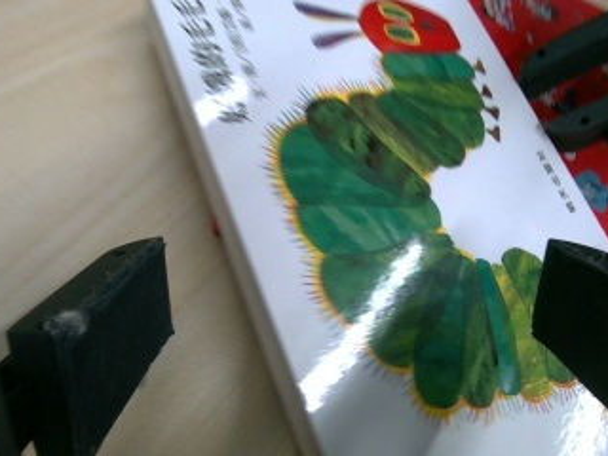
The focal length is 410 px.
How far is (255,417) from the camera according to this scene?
11.0 centimetres

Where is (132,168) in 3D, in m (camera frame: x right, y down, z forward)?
(-0.050, -0.017, 0.120)

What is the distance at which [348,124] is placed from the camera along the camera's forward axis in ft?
0.412

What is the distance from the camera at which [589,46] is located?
15.4 centimetres

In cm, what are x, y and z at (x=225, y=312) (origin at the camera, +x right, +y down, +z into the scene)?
(-2.2, 2.4, 11.6)

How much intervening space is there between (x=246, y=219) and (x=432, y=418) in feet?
0.224

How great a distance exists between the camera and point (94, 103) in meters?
0.123

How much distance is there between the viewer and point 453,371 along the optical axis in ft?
0.352

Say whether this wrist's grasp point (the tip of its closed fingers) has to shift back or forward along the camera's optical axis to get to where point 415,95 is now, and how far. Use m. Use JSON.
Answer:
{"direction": "forward", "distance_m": 0.026}

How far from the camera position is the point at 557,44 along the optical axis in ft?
0.521

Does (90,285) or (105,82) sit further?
(105,82)

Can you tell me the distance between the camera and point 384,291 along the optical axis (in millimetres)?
110

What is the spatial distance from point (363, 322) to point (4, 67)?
12.2 cm

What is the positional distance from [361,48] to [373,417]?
0.114 metres

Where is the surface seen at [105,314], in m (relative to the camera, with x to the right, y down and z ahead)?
(-0.031, 0.013, 0.064)

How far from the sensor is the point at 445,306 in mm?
113

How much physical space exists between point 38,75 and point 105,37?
0.079 feet

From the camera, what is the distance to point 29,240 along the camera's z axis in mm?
105

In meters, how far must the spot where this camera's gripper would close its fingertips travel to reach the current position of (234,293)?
0.035

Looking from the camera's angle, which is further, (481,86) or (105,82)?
(481,86)

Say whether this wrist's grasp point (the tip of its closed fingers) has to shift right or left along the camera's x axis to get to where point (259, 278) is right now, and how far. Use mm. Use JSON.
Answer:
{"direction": "left", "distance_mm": 24}

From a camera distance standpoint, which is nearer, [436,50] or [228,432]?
[228,432]

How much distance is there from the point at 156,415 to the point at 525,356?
0.099 m

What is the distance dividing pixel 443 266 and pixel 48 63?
0.426 ft

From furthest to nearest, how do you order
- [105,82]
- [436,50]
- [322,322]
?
[436,50] → [105,82] → [322,322]

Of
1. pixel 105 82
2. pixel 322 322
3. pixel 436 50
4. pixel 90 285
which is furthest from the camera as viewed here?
pixel 436 50

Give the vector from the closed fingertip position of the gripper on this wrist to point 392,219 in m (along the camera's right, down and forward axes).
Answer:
(0.013, -0.010, 0.005)
